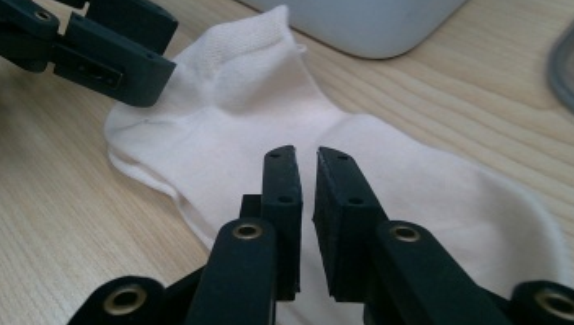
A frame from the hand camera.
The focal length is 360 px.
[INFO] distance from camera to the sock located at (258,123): 15.1 cm.
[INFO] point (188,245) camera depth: 13.1 cm.
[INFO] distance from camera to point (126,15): 16.8 cm.
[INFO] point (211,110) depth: 15.4 cm.
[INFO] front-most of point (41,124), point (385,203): Point (385,203).
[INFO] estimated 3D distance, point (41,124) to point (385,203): 16.6 cm.
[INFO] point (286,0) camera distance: 18.9 cm.
